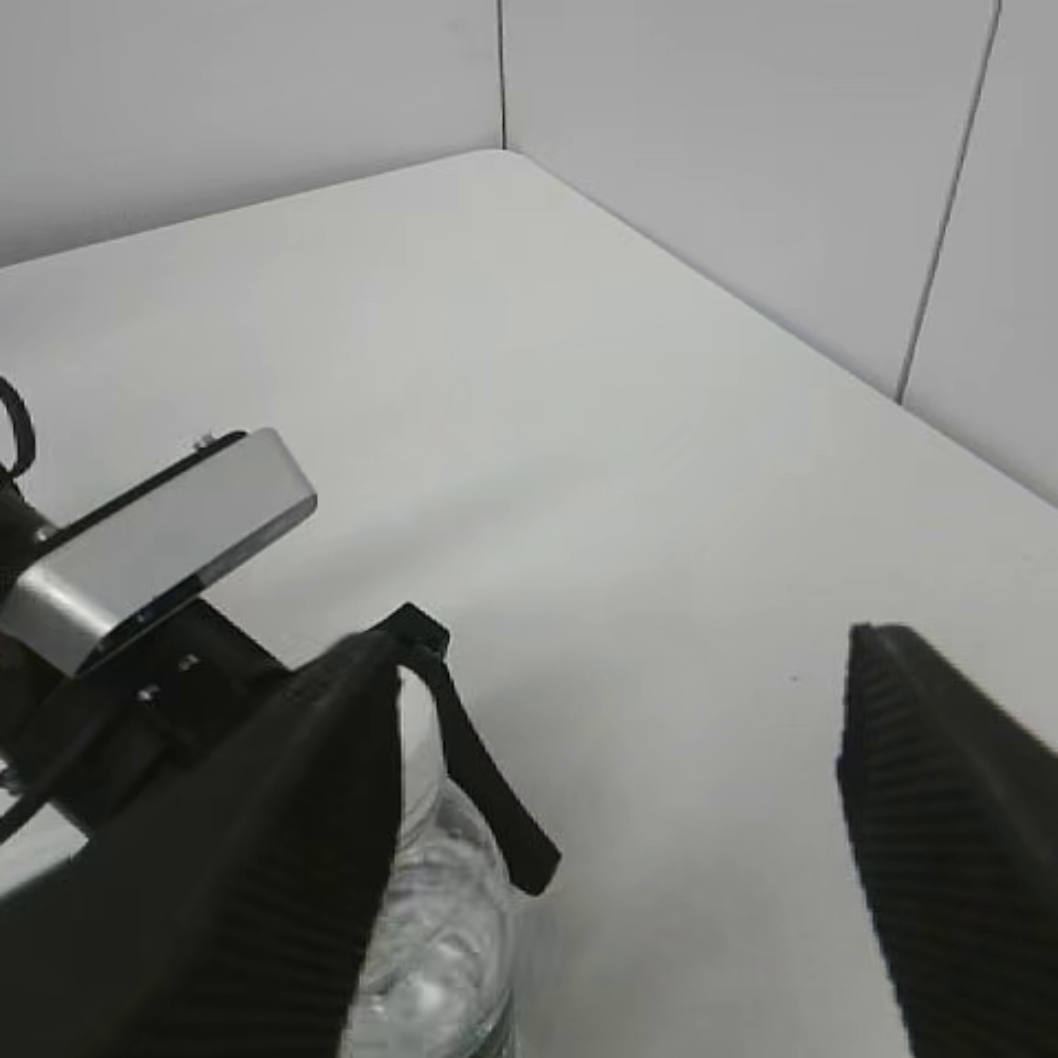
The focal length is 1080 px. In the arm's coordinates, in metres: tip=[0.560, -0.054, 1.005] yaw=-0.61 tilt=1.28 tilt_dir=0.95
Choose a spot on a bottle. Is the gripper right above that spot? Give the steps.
Bottle: pixel (448, 929)
Spot straight below the gripper: below the picture
Offset right in the picture ≈ -0.029 m
Offset up in the picture ≈ 0.040 m
Picture right, in the arm's axes = (cos(yaw), sin(yaw)) = (cos(-0.61), sin(-0.61)) = (0.820, -0.573)
Picture up, in the arm's axes = (-sin(yaw), cos(yaw)) = (0.573, 0.820)
Move = offset right × picture right + offset up × picture up = -0.029 × (0.820, -0.573) + 0.040 × (0.573, 0.820) = (-0.001, 0.049) m
New position = tip + move = (0.560, -0.054) + (-0.001, 0.049) = (0.559, -0.005) m
Length of the move = √((-0.001)² + 0.049²) = 0.049 m
Lined up (within 0.02 m)? 0.049 ≥ 0.02, so no
